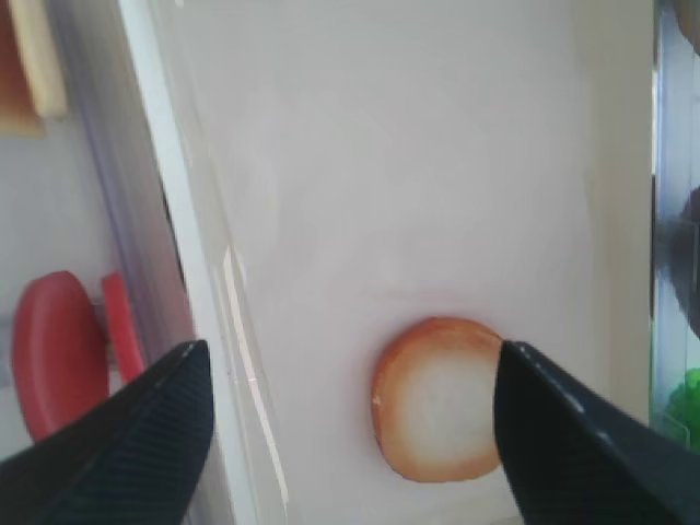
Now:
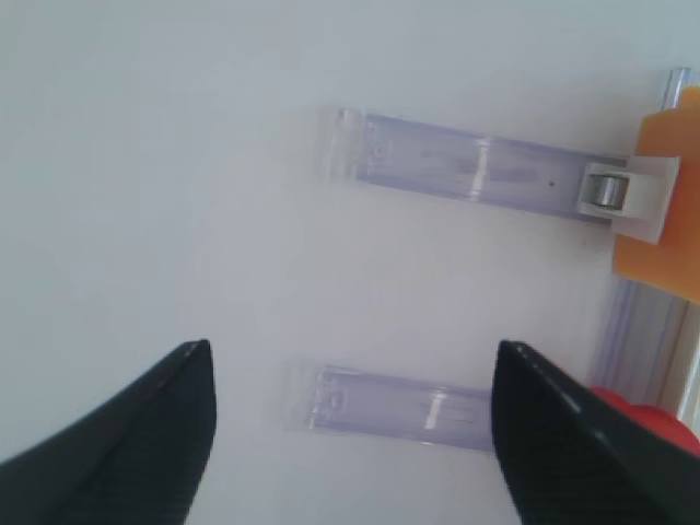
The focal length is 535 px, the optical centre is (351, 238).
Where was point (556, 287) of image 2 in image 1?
[26, 174]
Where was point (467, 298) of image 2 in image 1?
out of view
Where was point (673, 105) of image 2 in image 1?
out of view
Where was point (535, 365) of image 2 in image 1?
on the gripper
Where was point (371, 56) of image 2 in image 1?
out of view
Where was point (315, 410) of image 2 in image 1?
out of view
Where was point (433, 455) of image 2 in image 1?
out of view
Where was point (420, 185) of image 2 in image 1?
out of view
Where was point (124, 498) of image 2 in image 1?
on the gripper
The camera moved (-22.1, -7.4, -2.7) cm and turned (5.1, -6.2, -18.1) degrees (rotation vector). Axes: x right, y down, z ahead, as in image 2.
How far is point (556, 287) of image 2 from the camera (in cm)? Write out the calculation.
Match in image 1: (26, 174)
Lens distortion: small
With the camera's turn undone = (26, 174) rotated by (-5.1, 6.2, 18.1) degrees = (129, 141)
Parallax in x = 129 − 556 = -427 px
Pixels from centre = 129 − 351 = -222 px
Depth = (focal length × move right − pixels from centre × move ahead) / parallax = (535 × (-22.1) − (-222) × (-2.7)) / (-427) = (-11823.5 − 599.4) / (-427) = -12422.9 / (-427) = 29.1 cm
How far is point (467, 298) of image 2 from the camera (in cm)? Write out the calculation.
Match in image 1: out of view, so can't triangulate
Estimated depth ≈ 29.3 cm
